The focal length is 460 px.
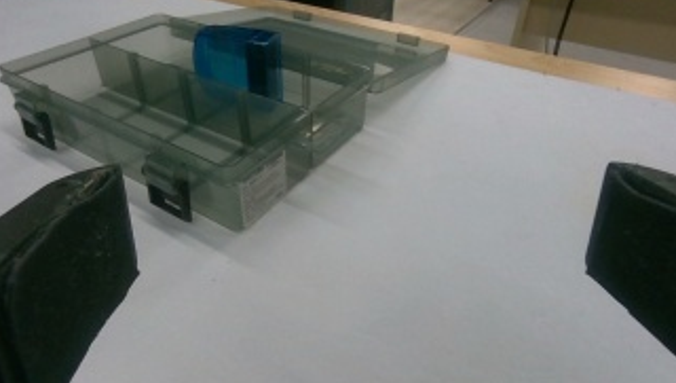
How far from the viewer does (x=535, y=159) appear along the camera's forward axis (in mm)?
283

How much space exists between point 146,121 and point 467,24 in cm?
269.6

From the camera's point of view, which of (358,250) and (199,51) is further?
(199,51)

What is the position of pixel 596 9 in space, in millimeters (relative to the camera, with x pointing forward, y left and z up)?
(1341, -751, 528)

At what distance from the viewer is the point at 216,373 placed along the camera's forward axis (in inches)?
6.64

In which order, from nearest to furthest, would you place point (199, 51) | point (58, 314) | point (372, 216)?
point (58, 314), point (372, 216), point (199, 51)

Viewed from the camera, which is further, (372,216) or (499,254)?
(372,216)

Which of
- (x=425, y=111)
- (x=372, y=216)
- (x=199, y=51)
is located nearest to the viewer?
(x=372, y=216)

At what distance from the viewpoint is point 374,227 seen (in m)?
0.234

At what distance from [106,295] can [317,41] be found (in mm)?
379

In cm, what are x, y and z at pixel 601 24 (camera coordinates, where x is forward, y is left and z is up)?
(135.1, -76.9, 48.9)

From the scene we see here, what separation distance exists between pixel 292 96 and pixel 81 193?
0.869 ft

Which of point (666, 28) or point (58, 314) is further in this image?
point (666, 28)

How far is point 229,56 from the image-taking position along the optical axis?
30.4 centimetres

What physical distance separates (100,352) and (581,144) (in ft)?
0.950

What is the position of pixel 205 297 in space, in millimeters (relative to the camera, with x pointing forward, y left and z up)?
(197, 57, -46)

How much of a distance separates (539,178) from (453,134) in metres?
0.065

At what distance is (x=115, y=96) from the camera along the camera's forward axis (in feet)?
1.106

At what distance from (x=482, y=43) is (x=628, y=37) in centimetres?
112.1

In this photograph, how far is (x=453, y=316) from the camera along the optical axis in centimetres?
19.0

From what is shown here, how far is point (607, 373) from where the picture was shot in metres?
0.169

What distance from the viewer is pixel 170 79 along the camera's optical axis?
0.294m

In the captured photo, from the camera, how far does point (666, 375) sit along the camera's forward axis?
0.169 metres
